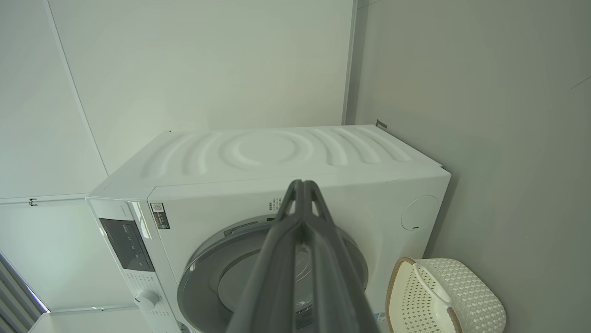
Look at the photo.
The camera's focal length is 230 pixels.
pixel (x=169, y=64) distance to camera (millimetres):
866
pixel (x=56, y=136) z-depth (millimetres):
888
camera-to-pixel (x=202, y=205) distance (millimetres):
427
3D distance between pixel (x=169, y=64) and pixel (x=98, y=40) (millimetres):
240
